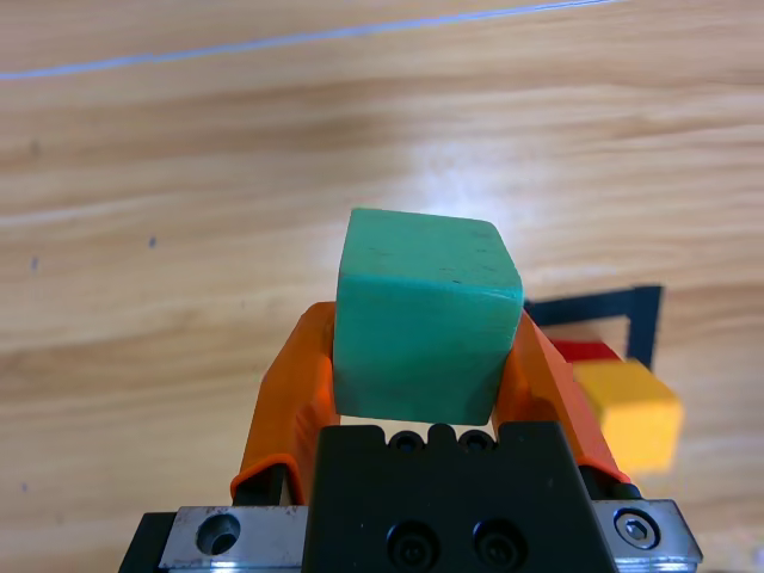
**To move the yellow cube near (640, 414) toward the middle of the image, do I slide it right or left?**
left

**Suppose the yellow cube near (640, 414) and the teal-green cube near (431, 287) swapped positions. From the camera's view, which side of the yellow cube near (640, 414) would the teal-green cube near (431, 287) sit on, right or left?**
right

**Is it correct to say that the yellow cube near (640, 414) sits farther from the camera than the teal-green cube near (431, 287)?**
yes

